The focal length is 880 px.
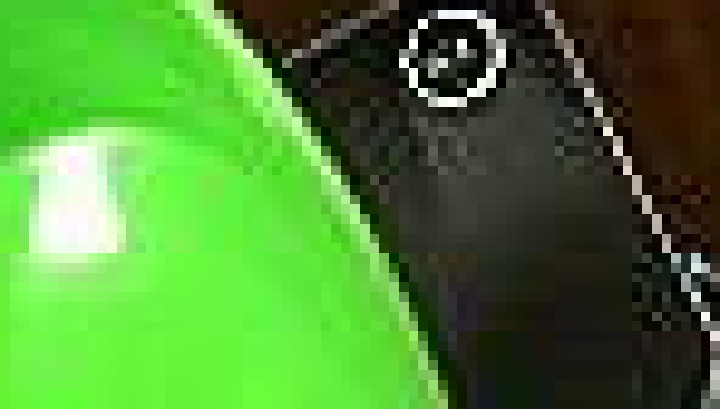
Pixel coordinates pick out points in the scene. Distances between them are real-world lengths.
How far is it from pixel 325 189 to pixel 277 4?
2.565ft

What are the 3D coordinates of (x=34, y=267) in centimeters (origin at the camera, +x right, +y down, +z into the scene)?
(-6.9, 1.3, 18.0)

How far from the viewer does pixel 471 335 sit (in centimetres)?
51.0

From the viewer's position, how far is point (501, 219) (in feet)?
1.685

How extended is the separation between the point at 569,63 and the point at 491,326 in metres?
0.164

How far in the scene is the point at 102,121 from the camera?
0.174 m

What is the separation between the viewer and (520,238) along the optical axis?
1.667 ft

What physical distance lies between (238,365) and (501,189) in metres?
0.367

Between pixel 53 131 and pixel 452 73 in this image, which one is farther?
pixel 452 73

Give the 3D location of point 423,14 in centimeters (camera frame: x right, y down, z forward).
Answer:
(3.8, -11.6, 55.1)

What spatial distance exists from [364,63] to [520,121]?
0.107 m

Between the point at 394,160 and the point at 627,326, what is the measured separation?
16.4cm

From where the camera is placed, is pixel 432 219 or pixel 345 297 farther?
pixel 432 219

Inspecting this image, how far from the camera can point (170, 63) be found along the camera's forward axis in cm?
14.5

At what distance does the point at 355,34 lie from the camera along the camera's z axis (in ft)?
1.886

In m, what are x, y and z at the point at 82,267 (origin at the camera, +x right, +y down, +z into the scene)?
(-0.057, 0.013, 0.177)

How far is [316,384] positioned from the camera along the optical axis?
0.161 meters

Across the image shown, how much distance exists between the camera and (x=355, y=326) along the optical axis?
157 millimetres

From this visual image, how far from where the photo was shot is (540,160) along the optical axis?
51.8 centimetres

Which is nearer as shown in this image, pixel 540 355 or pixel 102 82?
pixel 102 82

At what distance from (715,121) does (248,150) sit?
1.952 feet
